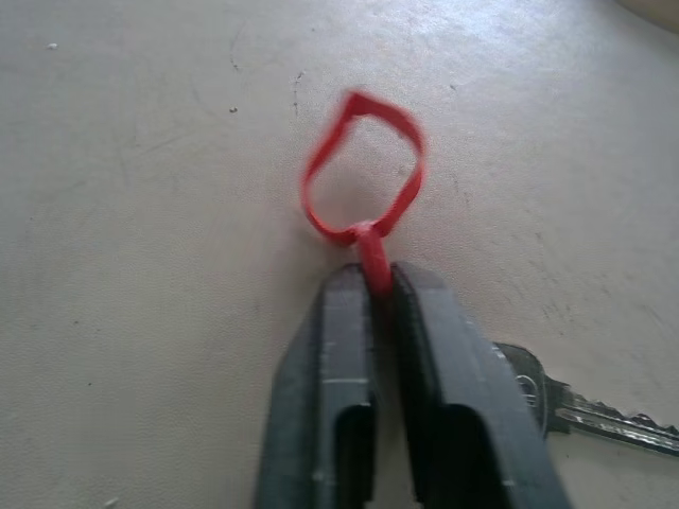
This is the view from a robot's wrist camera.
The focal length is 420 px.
Given the point at (x=160, y=428) and the red keychain at (x=362, y=169), return the one closer to the camera.
point at (x=160, y=428)

Is it more than 30 cm from the camera to the point at (x=282, y=18)? Write 1 for yes and 0 for no.
0

camera to the point at (x=335, y=48) distance pls
Report lengths in centimetres. Leave out the unit.
14.2

Please tell me the depth of the point at (x=259, y=22) as seen from the camera. Report lengths in centimetres. Leave out the unit.
14.4

Distance of the point at (x=260, y=305) from camera < 20 cm? Write 1 for yes and 0 for no.
1

farther from camera: the point at (x=416, y=354) or the point at (x=526, y=339)?
point at (x=526, y=339)

